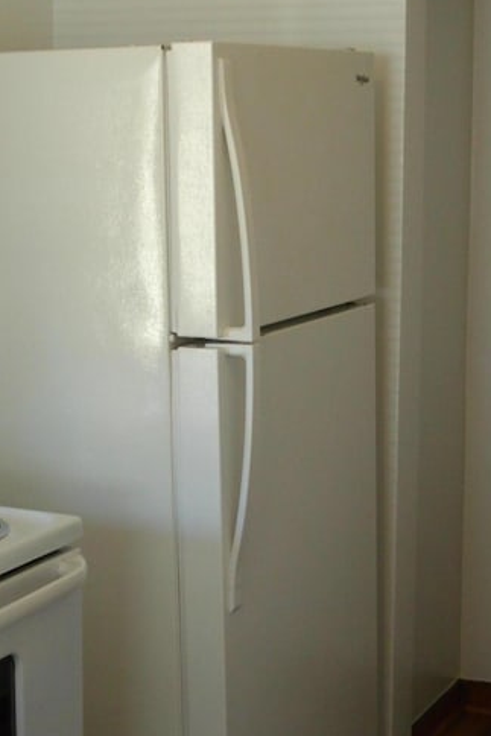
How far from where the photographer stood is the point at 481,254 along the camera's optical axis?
388cm

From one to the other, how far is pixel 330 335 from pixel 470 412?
1.06 metres

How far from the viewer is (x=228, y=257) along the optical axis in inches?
103

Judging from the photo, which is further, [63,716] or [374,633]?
[374,633]

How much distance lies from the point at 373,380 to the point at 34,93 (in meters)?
0.97

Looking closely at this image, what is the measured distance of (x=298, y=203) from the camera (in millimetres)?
2825

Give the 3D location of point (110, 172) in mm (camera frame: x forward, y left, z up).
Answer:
(2607, 229, 331)

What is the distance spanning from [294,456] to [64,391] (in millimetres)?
454

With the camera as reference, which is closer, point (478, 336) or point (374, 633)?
point (374, 633)

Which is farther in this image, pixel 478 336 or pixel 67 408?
pixel 478 336

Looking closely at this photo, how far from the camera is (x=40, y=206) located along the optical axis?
8.76ft

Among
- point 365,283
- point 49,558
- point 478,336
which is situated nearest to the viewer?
point 49,558

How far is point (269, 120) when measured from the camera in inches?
107

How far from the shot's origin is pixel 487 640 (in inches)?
158

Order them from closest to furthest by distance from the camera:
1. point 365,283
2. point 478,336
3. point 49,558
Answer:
1. point 49,558
2. point 365,283
3. point 478,336

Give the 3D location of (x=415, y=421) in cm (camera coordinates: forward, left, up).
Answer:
(339, -38, -12)

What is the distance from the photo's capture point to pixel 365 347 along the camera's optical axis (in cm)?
315

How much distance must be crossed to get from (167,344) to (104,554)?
0.40 metres

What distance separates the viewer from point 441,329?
3.73m

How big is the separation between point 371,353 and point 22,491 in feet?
2.69

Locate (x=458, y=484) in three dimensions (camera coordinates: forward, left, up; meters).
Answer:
(3.93, -0.54, -0.30)

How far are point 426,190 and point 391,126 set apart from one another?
0.41m

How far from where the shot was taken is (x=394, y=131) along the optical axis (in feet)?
10.5
